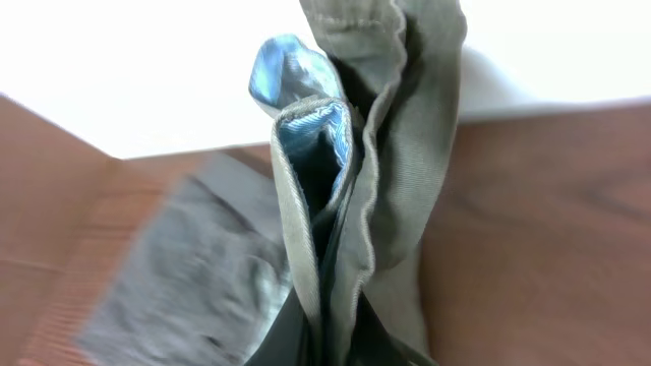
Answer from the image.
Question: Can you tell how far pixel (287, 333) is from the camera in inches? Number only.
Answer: 2.6

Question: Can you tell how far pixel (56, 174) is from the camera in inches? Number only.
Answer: 20.9

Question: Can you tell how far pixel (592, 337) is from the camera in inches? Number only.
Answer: 10.1

